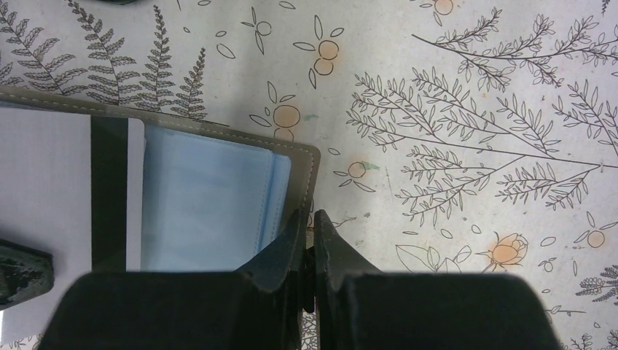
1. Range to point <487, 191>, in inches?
Roughly 6.3 inches
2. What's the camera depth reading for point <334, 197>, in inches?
Roughly 6.2 inches
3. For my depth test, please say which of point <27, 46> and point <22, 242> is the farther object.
Point <27, 46>
